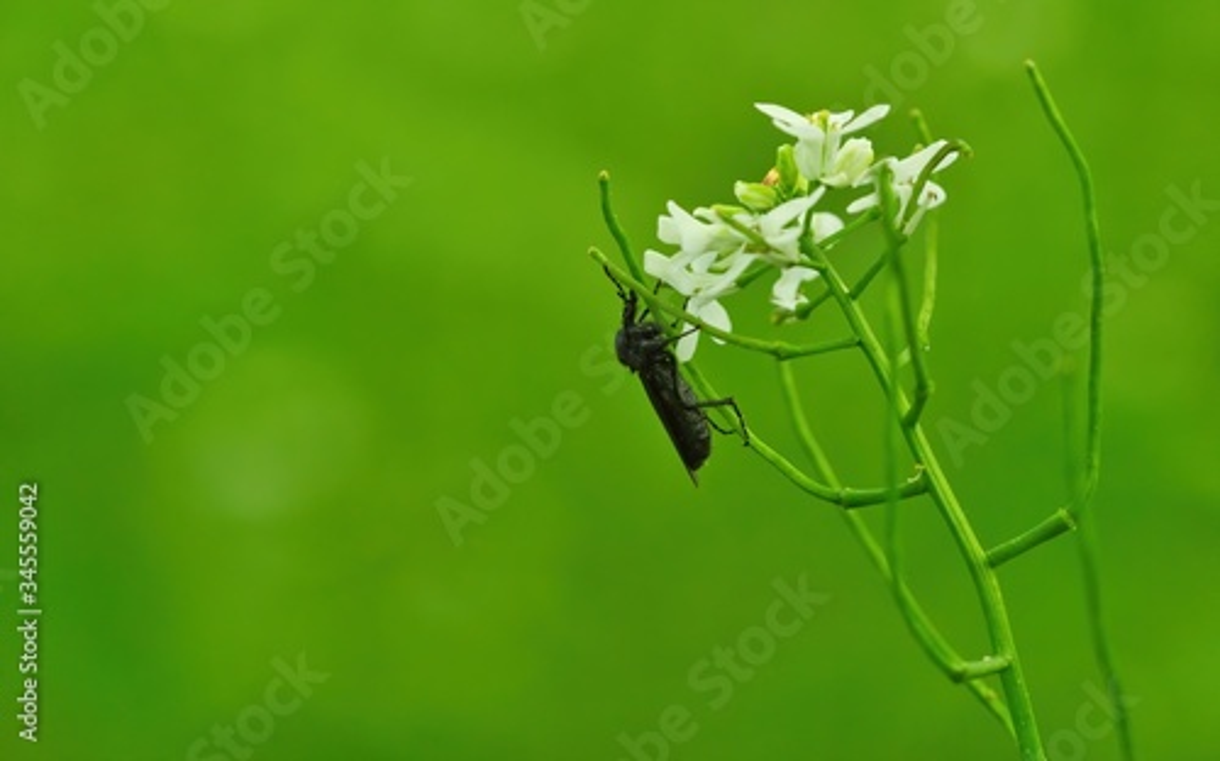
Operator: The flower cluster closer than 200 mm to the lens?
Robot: yes
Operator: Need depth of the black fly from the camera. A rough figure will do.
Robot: approximately 149 mm
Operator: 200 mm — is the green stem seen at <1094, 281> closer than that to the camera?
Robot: yes
